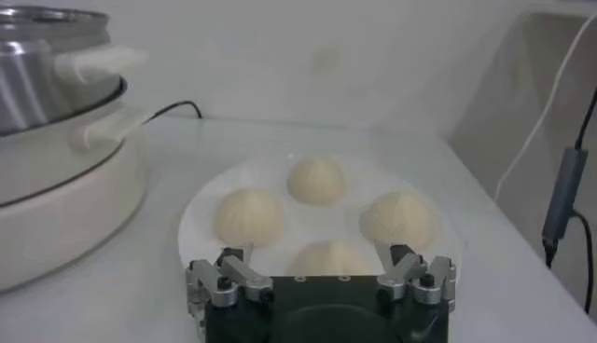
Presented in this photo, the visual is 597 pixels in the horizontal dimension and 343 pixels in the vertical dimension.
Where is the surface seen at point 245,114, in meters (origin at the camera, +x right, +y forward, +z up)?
(-0.119, 0.662, 0.135)

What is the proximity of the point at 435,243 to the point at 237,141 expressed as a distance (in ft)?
1.285

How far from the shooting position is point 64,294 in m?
0.287

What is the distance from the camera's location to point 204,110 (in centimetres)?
66.3

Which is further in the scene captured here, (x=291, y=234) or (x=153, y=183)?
(x=153, y=183)

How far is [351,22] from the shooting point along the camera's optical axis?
563 mm

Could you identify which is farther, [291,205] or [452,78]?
[452,78]

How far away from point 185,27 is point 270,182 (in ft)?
1.207

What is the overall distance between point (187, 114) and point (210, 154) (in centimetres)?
18.6

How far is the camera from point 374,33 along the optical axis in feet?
1.869

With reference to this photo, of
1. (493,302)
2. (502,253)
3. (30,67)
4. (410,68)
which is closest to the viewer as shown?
(30,67)

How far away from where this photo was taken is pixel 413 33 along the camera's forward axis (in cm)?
56.6

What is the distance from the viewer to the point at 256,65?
0.611 meters

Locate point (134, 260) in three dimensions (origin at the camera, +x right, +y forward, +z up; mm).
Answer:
(-178, 327, -89)

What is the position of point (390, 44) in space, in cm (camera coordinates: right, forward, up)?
(16.9, 57.7, 25.1)

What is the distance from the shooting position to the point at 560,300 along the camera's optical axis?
30.8 centimetres

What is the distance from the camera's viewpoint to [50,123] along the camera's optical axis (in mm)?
250

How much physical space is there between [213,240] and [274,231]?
0.070m

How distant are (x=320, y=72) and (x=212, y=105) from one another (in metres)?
0.240

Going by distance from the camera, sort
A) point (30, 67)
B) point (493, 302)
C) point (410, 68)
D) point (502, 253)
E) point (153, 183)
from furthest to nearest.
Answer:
point (410, 68) → point (153, 183) → point (502, 253) → point (493, 302) → point (30, 67)

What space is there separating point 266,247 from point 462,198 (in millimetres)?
305

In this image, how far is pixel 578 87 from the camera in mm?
584
